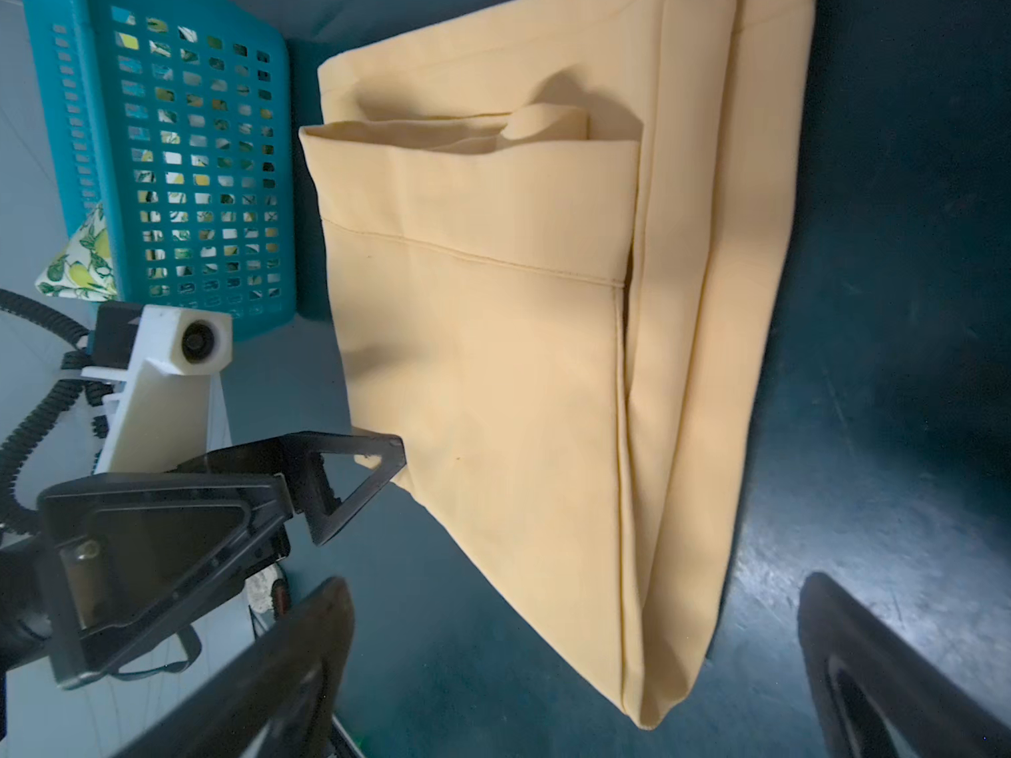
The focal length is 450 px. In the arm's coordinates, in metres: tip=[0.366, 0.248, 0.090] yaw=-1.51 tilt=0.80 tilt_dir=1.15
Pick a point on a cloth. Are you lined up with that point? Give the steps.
Cloth: at (557, 260)
Spot straight below the gripper: (710, 489)
Gap right in the image: about -0.043 m
Gap up in the image: about 0.070 m
Image right, in the arm's axes = (cos(yaw), sin(yaw)) = (cos(-1.51), sin(-1.51)) = (0.061, -0.998)
Image up, in the arm's axes = (-sin(yaw), cos(yaw)) = (0.998, 0.061)
Move = gap right * image right + gap up * image up = -0.043 * (0.061, -0.998) + 0.070 * (0.998, 0.061) = (0.067, 0.047) m
Target = tip + move = (0.366, 0.248) + (0.067, 0.047) = (0.433, 0.295) m
Length of the move = sqrt(0.067^2 + 0.047^2) = 0.082 m
Lined up (within 0.02 m)? 0.082 >= 0.02, so no
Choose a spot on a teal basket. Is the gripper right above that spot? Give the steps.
Teal basket: at (162, 73)
Spot straight below the gripper: (710, 489)
Gap right in the image: about -0.291 m
Gap up in the image: about 0.174 m
Image right, in the arm's axes = (cos(yaw), sin(yaw)) = (cos(-1.51), sin(-1.51)) = (0.061, -0.998)
Image up, in the arm's axes = (-sin(yaw), cos(yaw)) = (0.998, 0.061)
Move = gap right * image right + gap up * image up = -0.291 * (0.061, -0.998) + 0.174 * (0.998, 0.061) = (0.156, 0.301) m
Target = tip + move = (0.366, 0.248) + (0.156, 0.301) = (0.522, 0.549) m
Length of the move = sqrt(0.156^2 + 0.301^2) = 0.339 m
Lined up (within 0.02 m)? 0.339 >= 0.02, so no
